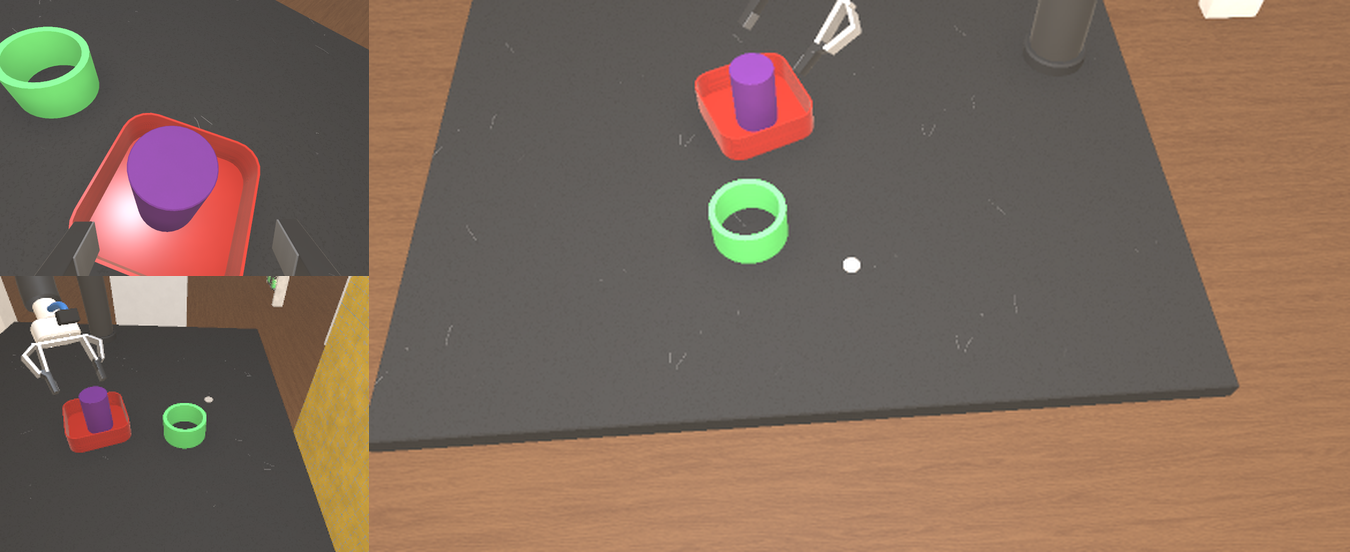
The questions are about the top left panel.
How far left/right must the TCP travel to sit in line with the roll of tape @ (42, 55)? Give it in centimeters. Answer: 17.0 centimeters left
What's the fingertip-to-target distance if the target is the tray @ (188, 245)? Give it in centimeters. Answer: 9.0 centimeters
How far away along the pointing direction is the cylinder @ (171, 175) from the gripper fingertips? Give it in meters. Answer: 0.025 meters
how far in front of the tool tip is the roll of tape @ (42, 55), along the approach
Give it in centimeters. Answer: 19.3 centimeters
